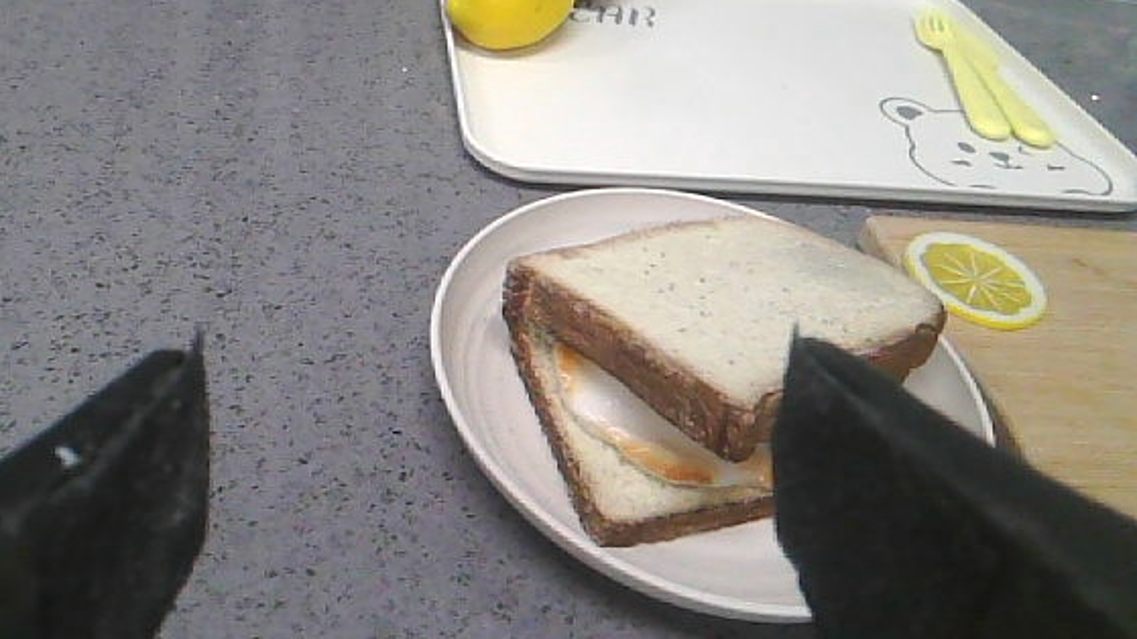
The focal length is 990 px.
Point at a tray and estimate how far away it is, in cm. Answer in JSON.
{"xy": [719, 78], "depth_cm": 58.7}
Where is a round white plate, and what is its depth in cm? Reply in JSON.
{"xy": [733, 570], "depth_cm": 30.8}
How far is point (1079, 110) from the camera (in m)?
0.596
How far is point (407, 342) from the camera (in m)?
0.377
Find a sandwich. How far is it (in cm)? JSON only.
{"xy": [651, 332], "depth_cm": 31.7}
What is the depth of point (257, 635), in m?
0.276
